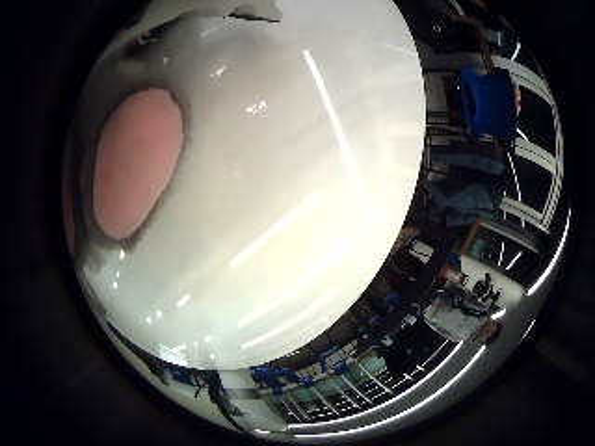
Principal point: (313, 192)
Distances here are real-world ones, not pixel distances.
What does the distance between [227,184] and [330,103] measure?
0.250 feet

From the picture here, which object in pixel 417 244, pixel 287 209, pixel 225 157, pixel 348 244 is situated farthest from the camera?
pixel 417 244

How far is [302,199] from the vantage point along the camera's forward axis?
0.290 ft

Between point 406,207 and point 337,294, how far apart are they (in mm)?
147

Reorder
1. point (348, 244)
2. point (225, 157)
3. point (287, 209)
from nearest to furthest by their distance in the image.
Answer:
point (225, 157) < point (287, 209) < point (348, 244)

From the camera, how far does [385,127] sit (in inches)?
4.25

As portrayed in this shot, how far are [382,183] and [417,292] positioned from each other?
926 mm

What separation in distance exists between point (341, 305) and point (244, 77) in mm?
270

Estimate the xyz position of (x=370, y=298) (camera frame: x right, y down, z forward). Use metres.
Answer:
(0.474, 0.936, 0.965)

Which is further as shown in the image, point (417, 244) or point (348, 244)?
point (417, 244)

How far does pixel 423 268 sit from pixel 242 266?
104.6 cm

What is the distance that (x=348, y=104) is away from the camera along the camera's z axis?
85 millimetres

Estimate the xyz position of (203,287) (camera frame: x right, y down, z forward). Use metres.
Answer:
(-0.081, 0.069, 0.068)

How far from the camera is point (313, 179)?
0.088 metres

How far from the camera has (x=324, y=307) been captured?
148 mm

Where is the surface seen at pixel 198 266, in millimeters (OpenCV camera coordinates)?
(-76, 49, 64)

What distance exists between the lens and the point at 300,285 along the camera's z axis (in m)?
0.112

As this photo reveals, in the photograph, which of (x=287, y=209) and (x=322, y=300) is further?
(x=322, y=300)

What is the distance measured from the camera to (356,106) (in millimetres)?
88

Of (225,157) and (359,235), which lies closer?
(225,157)

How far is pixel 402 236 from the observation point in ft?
2.880

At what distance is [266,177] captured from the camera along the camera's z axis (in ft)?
0.242

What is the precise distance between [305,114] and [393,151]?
0.093m
